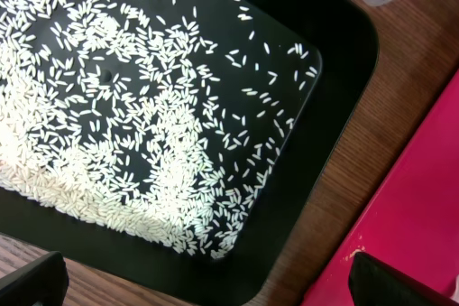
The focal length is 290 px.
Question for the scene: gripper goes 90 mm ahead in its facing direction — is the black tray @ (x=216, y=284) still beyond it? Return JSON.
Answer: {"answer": false}
